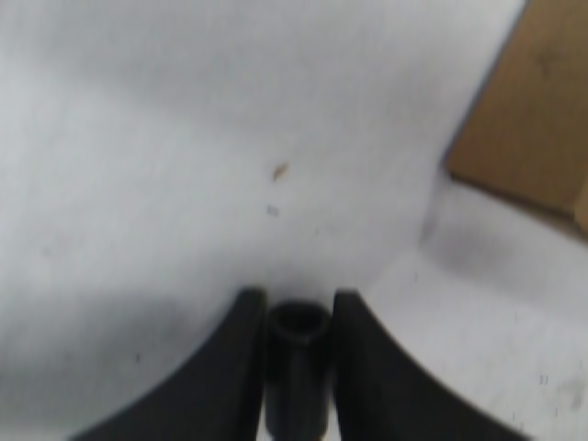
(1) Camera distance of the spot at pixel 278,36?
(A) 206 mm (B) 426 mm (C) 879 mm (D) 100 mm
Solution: D
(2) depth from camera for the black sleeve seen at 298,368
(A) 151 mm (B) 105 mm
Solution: B
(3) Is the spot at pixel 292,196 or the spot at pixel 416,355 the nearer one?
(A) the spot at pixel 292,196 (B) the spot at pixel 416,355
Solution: A
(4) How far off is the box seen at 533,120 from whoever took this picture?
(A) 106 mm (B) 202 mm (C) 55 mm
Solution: A
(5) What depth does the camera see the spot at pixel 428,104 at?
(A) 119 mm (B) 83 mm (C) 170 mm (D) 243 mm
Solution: A
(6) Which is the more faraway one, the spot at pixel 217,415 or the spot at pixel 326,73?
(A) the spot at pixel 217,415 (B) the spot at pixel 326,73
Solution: B
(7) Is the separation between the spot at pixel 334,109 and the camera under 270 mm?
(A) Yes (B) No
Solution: A
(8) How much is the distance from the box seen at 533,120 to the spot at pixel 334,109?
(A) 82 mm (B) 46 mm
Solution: B
